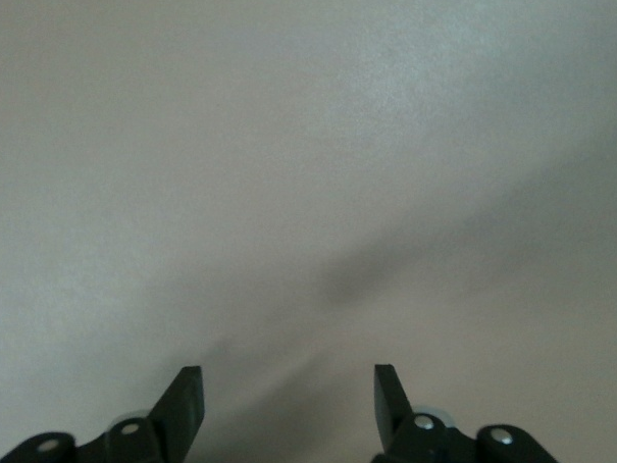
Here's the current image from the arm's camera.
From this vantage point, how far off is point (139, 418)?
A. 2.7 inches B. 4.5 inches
B
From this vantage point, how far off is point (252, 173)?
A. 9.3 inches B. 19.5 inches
A
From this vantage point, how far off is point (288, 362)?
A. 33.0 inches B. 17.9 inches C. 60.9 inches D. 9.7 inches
D
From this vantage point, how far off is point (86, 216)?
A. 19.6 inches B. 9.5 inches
B
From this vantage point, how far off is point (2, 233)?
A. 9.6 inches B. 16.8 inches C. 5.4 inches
A
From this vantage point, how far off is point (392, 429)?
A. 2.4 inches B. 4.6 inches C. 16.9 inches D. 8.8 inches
B
